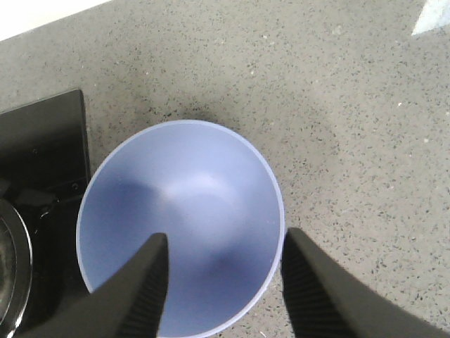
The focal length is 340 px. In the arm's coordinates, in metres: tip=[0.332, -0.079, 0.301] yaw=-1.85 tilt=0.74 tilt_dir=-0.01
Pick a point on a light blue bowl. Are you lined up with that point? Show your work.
Light blue bowl: at (191, 181)
Going straight down, the gripper lands at: (275, 270)
Offset right in the image: about -0.073 m
Offset up in the image: about 0.080 m
Image right, in the arm's axes = (cos(yaw), sin(yaw)) = (cos(-1.85), sin(-1.85)) = (-0.276, -0.961)
Image up, in the arm's axes = (-sin(yaw), cos(yaw)) = (0.961, -0.276)
Move = offset right * image right + offset up * image up = -0.073 * (-0.276, -0.961) + 0.080 * (0.961, -0.276) = (0.097, 0.048) m
New position = tip + move = (0.332, -0.079) + (0.097, 0.048) = (0.429, -0.031) m
Length of the move = sqrt(0.097^2 + 0.048^2) = 0.108 m
Lined up (within 0.02 m)? 0.108 >= 0.02, so no
